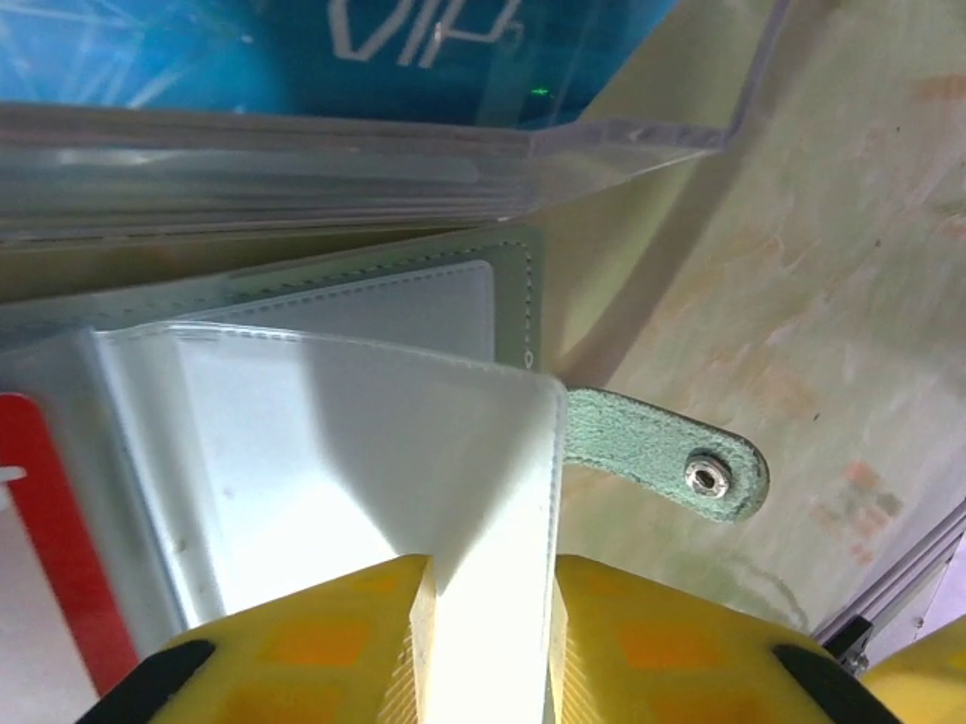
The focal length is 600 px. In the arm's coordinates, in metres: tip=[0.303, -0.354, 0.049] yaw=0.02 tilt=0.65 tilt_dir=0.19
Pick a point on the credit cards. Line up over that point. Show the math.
Credit cards: at (53, 543)
Going straight down, the gripper lands at: (391, 455)
Error right in the image ≈ -0.055 m
Error up in the image ≈ 0.011 m (measured in the arm's xy plane; from this camera angle, the point appears below the landing spot)
Image right, in the arm's axes = (cos(yaw), sin(yaw)) = (cos(0.02), sin(0.02)) = (1.000, 0.020)
Image up, in the arm's axes = (-sin(yaw), cos(yaw)) = (-0.020, 1.000)
Move = error right * image right + error up * image up = -0.055 * (1.000, 0.020) + 0.011 * (-0.020, 1.000) = (-0.055, 0.010) m
Goal = tip + move = (0.303, -0.354) + (-0.055, 0.010) = (0.248, -0.344) m
Length of the move = sqrt((-0.055)^2 + 0.010^2) = 0.056 m
Lined up before the move (within 0.02 m)? 0.056 >= 0.02, so no
